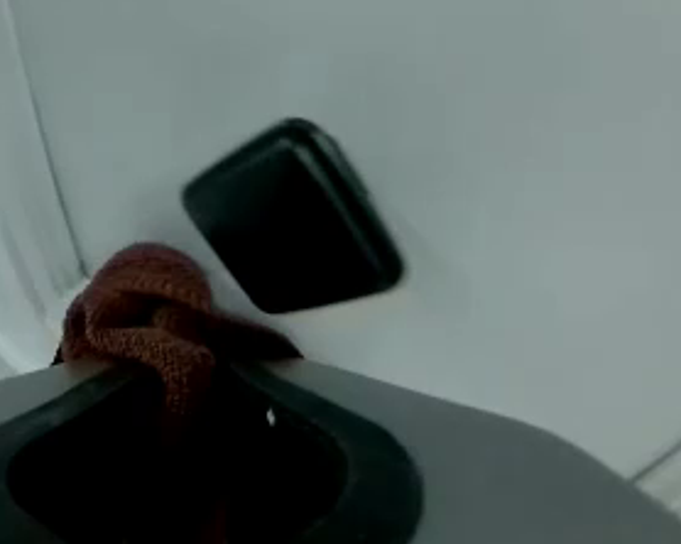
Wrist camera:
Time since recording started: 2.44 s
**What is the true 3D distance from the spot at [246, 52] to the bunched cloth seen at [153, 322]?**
Approximately 75 millimetres.

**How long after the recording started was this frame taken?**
2.44 seconds

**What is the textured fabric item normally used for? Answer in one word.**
Wiping

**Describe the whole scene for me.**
The view is dim, with a plain pale surface filling most of the background. A dark, square-shaped object with rounded corners is near the middle, and a bunched reddish-brown cloth is at the lower left. A grey shape with a dark opening runs along the bottom edge.

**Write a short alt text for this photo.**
A crumpled reddish-brown cloth and a dark, rounded square object against a pale surface.

